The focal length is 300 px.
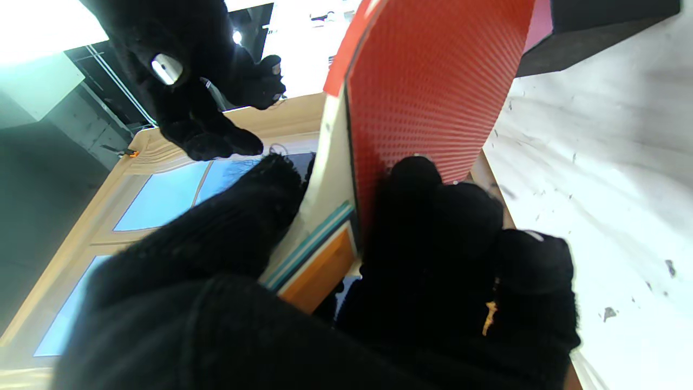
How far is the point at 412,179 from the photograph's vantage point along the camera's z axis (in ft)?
0.298

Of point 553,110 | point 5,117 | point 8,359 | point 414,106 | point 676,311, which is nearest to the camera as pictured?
point 414,106

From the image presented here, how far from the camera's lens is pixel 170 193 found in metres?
0.796

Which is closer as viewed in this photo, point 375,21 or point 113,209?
point 375,21

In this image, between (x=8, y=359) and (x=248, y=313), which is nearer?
(x=248, y=313)

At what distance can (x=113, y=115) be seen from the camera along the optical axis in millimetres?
2563

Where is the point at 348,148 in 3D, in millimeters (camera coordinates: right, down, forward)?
(1, -14, 80)

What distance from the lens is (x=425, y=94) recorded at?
101 mm

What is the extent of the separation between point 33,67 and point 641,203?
104.73 inches

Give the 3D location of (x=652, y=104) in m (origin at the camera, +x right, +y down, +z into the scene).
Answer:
(0.221, -0.067, 0.207)

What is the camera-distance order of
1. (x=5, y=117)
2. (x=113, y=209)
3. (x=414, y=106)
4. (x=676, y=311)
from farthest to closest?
(x=5, y=117)
(x=113, y=209)
(x=676, y=311)
(x=414, y=106)

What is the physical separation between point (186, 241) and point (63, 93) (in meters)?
2.656

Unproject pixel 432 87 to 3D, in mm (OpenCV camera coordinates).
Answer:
(31, -39, 104)

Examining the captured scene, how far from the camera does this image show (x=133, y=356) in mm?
45

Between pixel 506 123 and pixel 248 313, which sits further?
pixel 506 123

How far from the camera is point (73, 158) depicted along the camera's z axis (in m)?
2.276

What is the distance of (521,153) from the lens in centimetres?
42.1

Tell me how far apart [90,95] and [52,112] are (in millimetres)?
411

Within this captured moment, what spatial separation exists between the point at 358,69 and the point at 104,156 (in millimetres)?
3058

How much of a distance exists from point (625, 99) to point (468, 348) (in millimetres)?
270

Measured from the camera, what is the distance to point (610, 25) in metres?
0.177

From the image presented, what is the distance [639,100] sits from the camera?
21.8 centimetres
